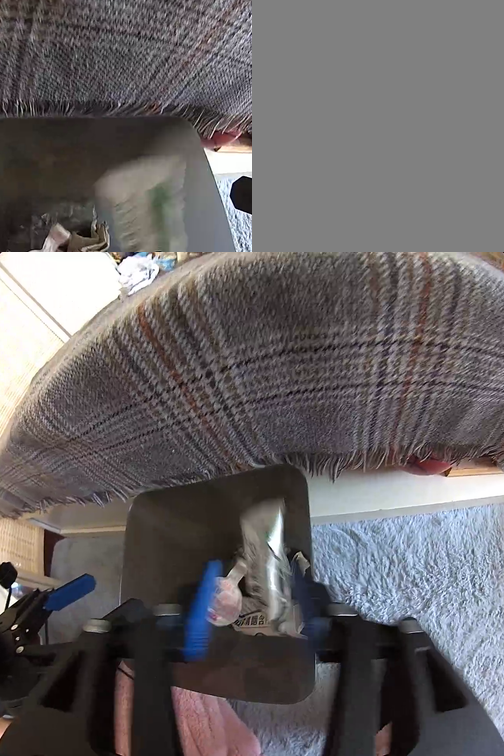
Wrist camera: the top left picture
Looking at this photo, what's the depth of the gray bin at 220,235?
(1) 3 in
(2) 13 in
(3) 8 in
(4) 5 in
3
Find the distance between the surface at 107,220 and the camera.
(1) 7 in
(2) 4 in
1
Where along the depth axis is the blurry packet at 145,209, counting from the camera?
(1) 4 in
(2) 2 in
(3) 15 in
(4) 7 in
4
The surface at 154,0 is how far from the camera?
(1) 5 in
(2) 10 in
1
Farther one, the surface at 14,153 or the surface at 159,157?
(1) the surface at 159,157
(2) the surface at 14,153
1
